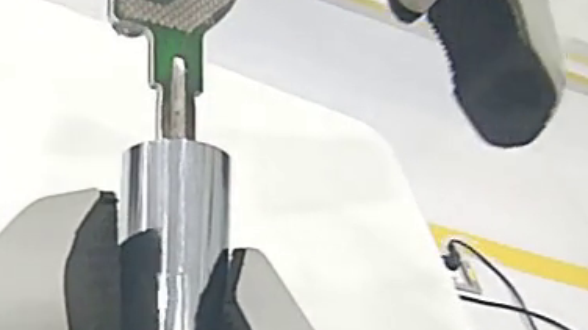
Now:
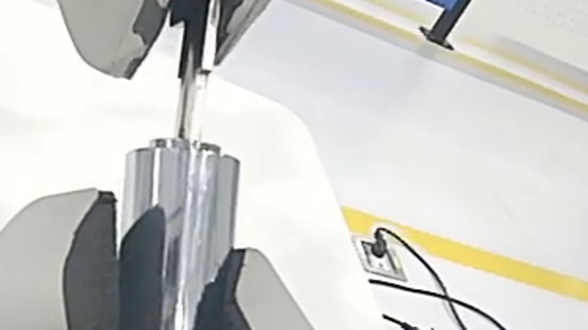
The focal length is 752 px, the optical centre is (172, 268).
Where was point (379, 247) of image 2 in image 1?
[453, 260]
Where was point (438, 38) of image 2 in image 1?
hidden
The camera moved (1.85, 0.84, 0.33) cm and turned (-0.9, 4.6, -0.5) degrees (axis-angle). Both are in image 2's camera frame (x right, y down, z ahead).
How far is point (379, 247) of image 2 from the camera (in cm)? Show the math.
Match in image 1: (453, 260)
Lens distortion: small
Without the rotation = (453, 260) rotated by (0.9, -4.6, 0.5) degrees = (386, 251)
Disparity in x = 386 - 379 = 7 px, too small to triangulate
Depth by eye: about 175.2 cm
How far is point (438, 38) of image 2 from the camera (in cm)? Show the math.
Match in image 1: hidden, so can't triangulate
Depth by eye: about 318.8 cm
